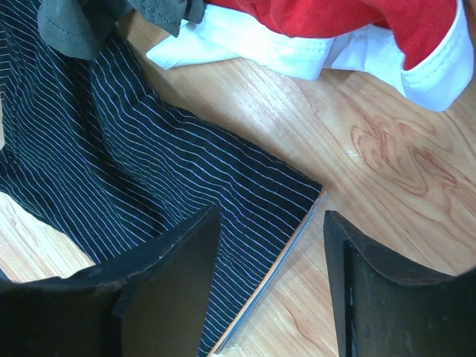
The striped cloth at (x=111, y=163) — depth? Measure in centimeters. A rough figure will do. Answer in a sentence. The camera is 21 centimetres from the striped cloth.
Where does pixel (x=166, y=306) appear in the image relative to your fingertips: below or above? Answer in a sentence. In the image, pixel (x=166, y=306) is below the fingertips.
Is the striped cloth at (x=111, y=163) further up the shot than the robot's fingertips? Yes.
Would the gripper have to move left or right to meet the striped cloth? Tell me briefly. Left, no doubt.
